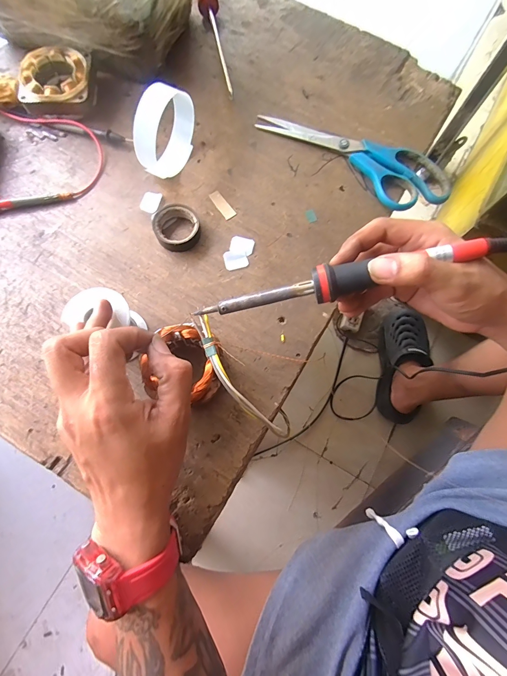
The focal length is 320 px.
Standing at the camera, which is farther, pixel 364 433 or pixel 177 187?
pixel 364 433

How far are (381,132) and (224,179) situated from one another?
0.662ft

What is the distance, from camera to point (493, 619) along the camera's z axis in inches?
9.13

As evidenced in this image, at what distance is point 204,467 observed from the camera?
288mm

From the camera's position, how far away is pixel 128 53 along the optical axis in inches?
13.98

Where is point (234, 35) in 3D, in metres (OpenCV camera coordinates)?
(-0.026, -0.406, 0.429)

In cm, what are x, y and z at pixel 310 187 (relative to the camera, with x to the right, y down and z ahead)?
(6.6, -17.4, 36.9)

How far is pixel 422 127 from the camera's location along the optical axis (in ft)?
1.286

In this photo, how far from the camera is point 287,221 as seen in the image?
356 millimetres

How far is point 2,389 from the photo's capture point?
300mm

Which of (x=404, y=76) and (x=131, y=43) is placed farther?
(x=404, y=76)

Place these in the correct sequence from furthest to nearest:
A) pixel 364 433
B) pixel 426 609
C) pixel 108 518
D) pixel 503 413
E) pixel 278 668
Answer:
pixel 364 433, pixel 503 413, pixel 278 668, pixel 426 609, pixel 108 518

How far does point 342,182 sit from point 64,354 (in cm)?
33.9

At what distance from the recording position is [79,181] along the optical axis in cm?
36.2

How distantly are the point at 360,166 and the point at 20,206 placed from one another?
381 millimetres

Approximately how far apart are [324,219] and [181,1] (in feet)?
1.035

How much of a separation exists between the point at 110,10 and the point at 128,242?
0.727ft

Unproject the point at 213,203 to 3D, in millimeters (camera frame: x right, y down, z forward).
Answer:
(-44, -150, 358)

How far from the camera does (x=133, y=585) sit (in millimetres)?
207

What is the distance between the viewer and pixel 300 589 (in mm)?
398

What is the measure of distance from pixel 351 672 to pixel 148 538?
31.2 centimetres

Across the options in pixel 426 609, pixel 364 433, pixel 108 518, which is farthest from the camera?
pixel 364 433

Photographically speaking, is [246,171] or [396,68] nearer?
[246,171]
